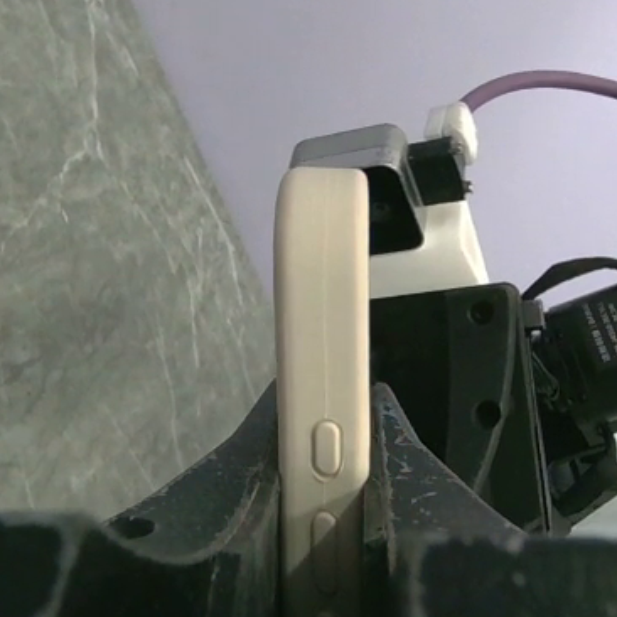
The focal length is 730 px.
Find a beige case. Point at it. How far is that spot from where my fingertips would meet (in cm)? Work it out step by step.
Where the fingertips would meet: pixel (339, 395), depth ≈ 14.9 cm
Beige case: pixel (324, 208), depth ≈ 9.2 cm
Forward = object depth − fingertip depth = 9.2 − 14.9 = -5.7 cm
Right of the fingertips ≈ 0.0 cm
Down from the fingertips ≈ -3.0 cm
Distance = √(forward² + right² + down²) = √((-5.7)² + 0.0² + (-3.0)²) = 6.4 cm
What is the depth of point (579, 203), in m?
0.706
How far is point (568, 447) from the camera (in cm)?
33.1
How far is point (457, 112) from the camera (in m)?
0.258
